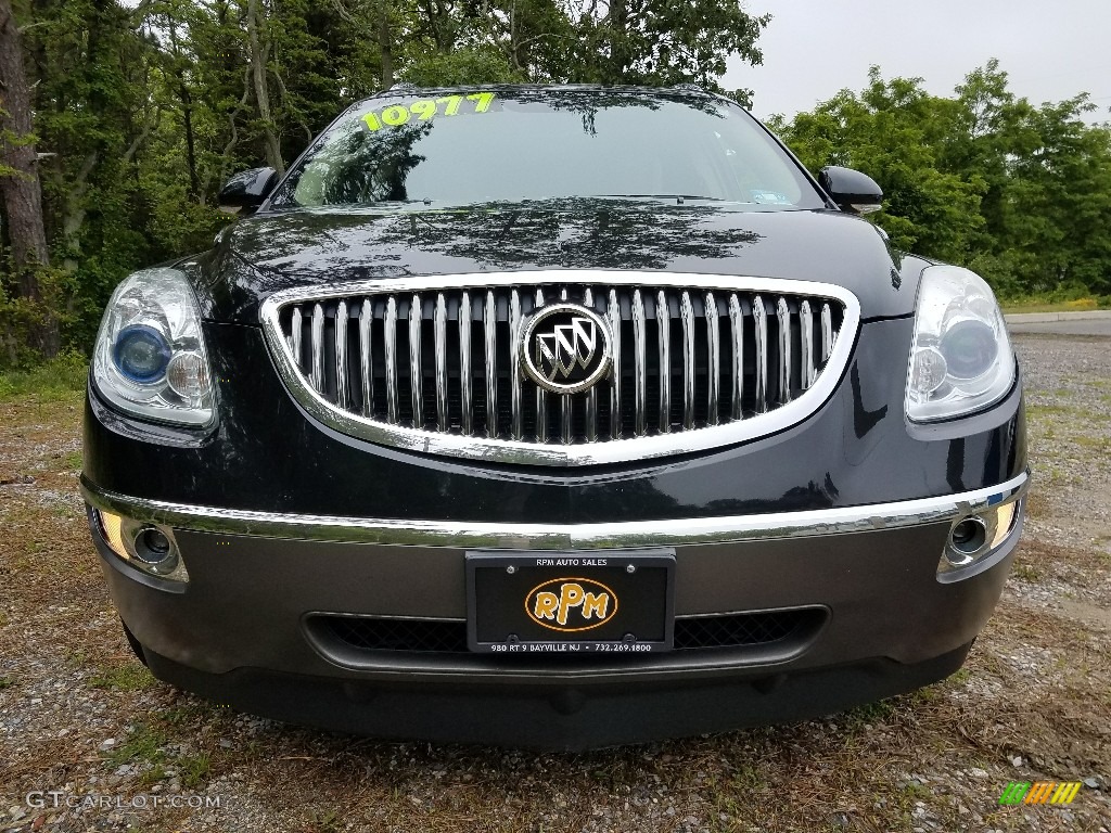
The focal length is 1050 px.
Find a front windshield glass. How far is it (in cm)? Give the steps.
Position in the image: (547, 151)
Edge pixels: (303, 159), (782, 151)
Apparent size = √((782 − 303)² + (159 − 151)²) = 479 px
Real size ≈ 144.2 cm
Depth = focal length × real size / apparent size = 1050 × 144.2 / 479 = 316.1 cm
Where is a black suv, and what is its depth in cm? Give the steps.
Position in the image: (556, 433)
Edge pixels: (89, 433), (1022, 433)
Apparent size = 1022 − 89 = 933 px
Real size ≈ 175.5 cm
Depth = focal length × real size / apparent size = 1050 × 175.5 / 933 = 197.5 cm
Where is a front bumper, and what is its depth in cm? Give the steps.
Position in the image: (530, 693)
Edge pixels: (130, 627), (990, 613)
Apparent size = √((990 − 130)² + (627 − 613)²) = 860 px
Real size ≈ 160.0 cm
Depth = focal length × real size / apparent size = 1050 × 160.0 / 860 = 195.3 cm
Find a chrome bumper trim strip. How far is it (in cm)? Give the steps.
Position in the image: (561, 533)
Edge pixels: (94, 505), (1021, 492)
Apparent size = √((1021 − 94)² + (505 − 492)²) = 927 px
Real size ≈ 166.0 cm
Depth = focal length × real size / apparent size = 1050 × 166.0 / 927 = 188.0 cm
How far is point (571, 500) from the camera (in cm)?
186.6
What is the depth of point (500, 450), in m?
1.906
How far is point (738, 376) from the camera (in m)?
1.967
